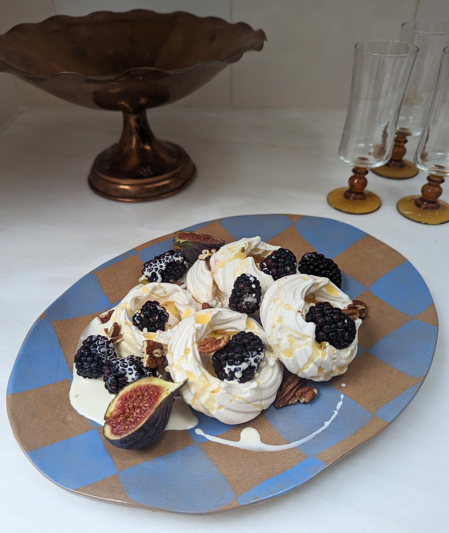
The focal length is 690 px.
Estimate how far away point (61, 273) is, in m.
0.505
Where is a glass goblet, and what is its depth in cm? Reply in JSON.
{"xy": [372, 117], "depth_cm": 51.9}
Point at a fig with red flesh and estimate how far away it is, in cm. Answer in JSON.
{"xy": [140, 412], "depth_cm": 36.1}
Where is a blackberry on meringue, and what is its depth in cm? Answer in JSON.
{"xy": [239, 357], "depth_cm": 36.9}
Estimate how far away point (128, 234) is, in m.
0.545
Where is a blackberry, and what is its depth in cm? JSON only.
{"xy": [124, 372], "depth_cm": 38.5}
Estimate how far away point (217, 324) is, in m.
0.396
